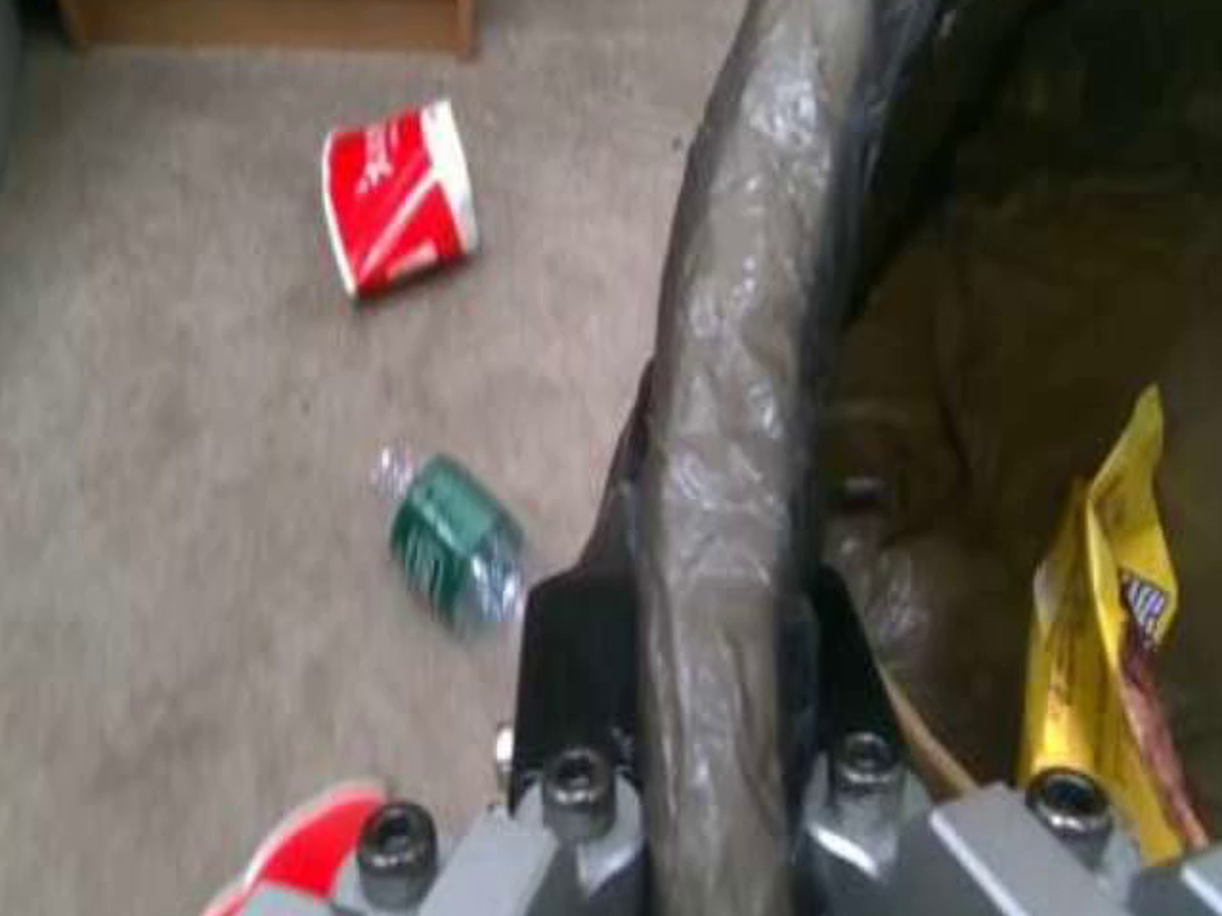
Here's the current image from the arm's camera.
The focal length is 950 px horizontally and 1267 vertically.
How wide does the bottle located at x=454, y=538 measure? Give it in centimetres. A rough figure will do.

7

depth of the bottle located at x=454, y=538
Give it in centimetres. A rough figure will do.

54

